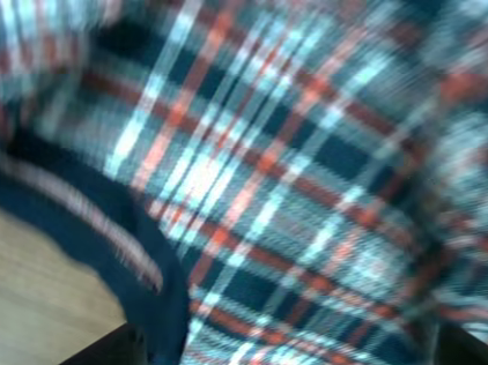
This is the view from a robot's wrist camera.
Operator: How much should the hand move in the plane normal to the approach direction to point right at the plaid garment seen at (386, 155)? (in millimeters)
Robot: right by 39, up by 25
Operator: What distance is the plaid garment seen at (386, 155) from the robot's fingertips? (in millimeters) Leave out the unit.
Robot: 89
